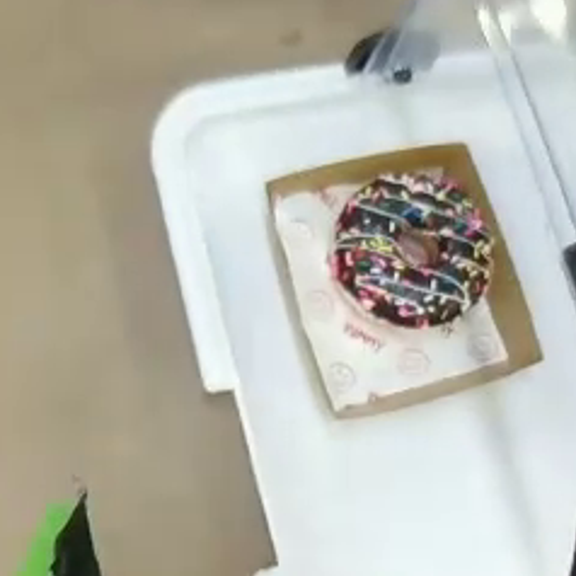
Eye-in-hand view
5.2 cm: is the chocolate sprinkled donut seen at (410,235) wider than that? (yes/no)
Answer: Yes
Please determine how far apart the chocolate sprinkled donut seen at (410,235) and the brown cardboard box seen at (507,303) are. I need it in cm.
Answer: Roughly 7.0 cm
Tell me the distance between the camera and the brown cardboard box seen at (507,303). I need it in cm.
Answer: Roughly 50.0 cm
